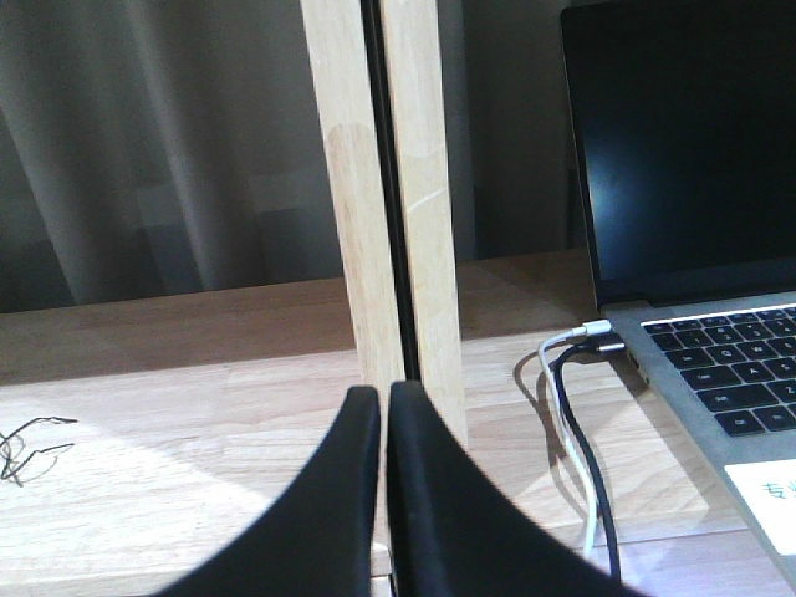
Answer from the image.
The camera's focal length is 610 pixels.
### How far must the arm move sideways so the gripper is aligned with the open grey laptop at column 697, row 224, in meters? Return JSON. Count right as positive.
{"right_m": 0.226}

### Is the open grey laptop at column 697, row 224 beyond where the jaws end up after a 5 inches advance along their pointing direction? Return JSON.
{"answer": true}

